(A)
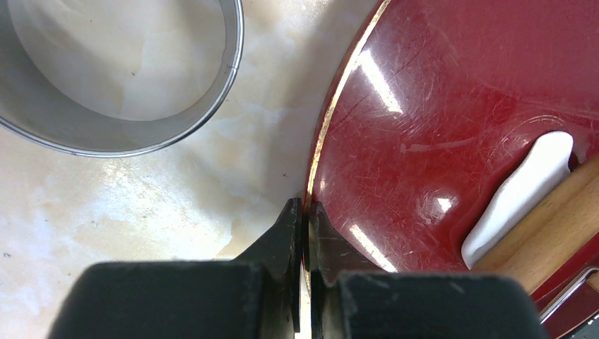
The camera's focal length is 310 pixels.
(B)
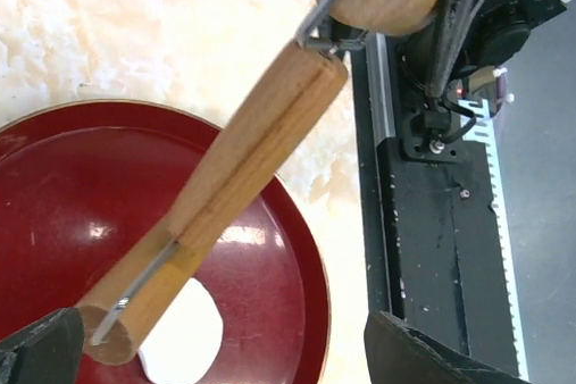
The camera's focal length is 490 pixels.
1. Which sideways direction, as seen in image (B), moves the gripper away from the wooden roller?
left
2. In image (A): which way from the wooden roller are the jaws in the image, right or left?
left
